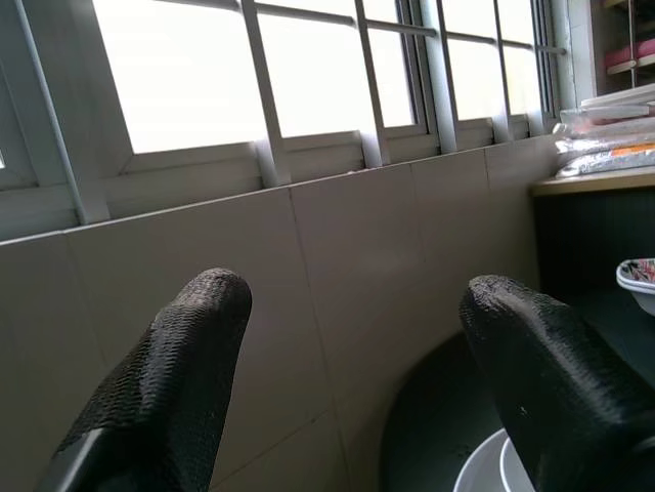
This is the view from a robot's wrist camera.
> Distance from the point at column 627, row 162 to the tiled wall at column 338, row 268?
Best guess: 60.8 cm.
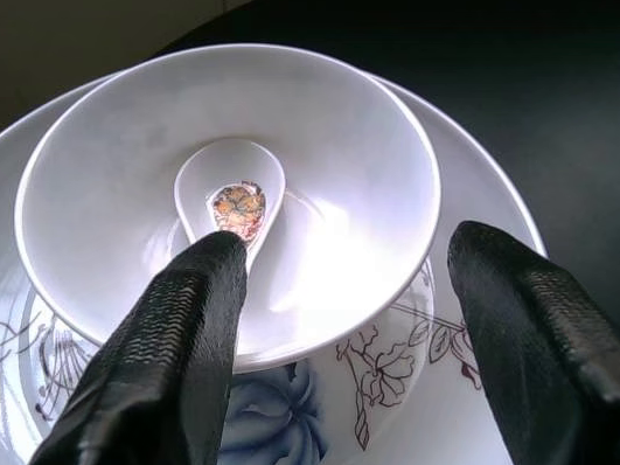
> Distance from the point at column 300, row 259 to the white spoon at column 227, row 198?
Best guess: 3.6 cm.
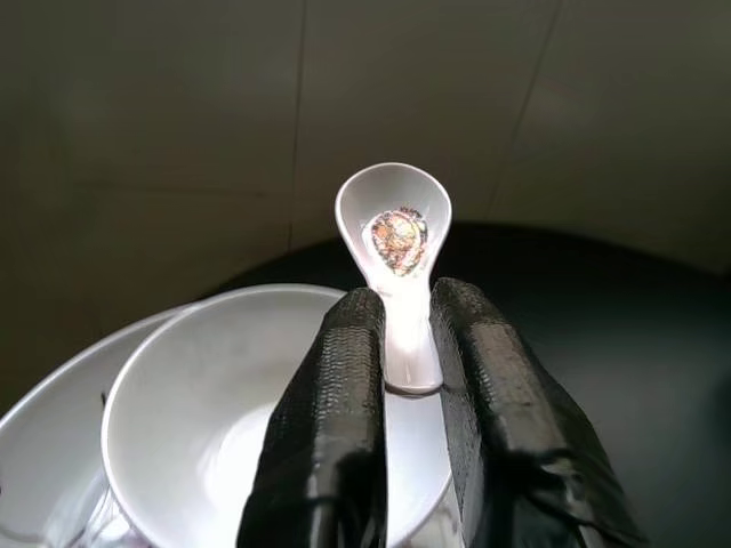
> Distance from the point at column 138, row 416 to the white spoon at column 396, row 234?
Best guess: 12.3 cm.
